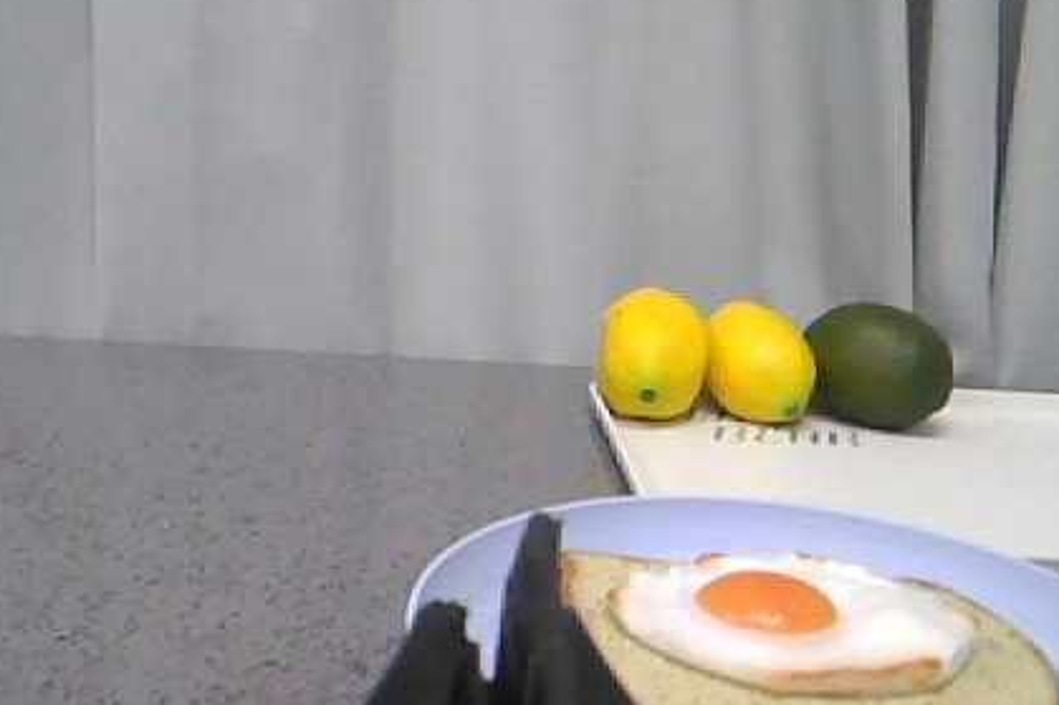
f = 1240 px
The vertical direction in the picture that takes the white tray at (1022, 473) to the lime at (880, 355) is up.
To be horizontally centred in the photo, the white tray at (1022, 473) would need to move left.
